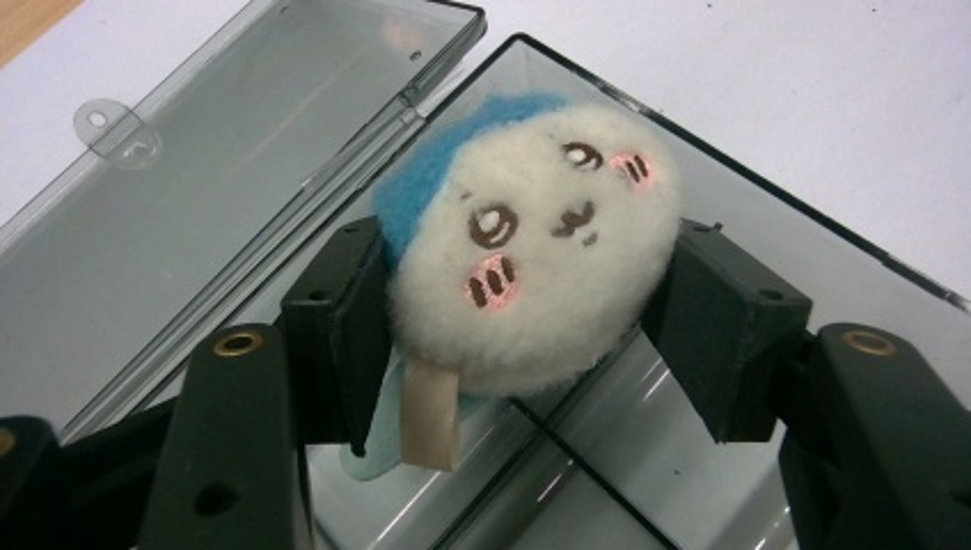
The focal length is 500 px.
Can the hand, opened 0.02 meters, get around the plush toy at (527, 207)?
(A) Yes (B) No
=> B
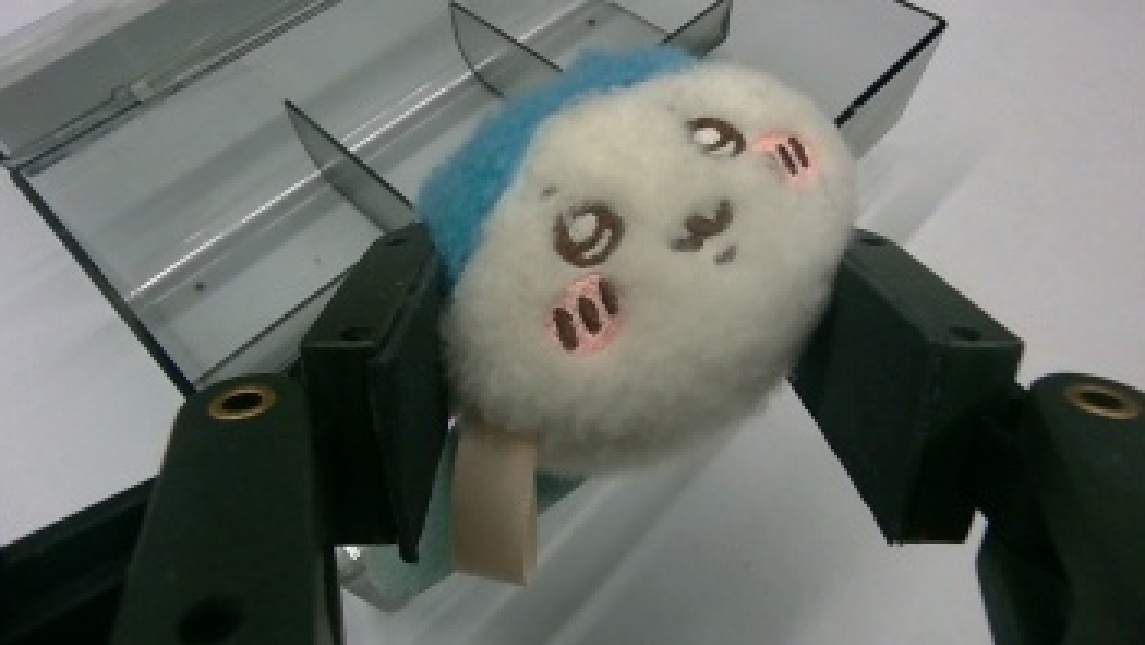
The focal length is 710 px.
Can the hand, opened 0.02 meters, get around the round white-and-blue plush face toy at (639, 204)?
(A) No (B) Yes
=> A
